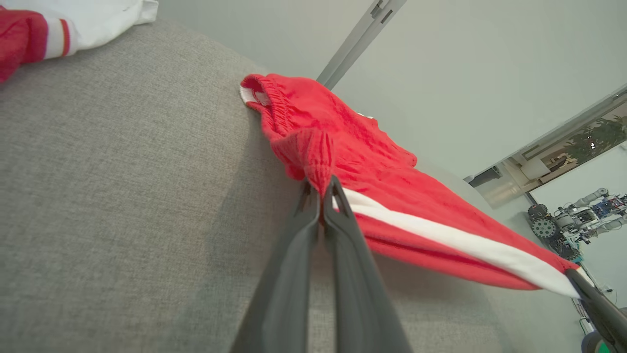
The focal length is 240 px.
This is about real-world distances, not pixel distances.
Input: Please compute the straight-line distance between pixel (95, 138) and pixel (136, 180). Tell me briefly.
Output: Just about 34 mm.
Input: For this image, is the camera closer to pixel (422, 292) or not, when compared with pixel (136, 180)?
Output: No
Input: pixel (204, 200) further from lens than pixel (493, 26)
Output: No
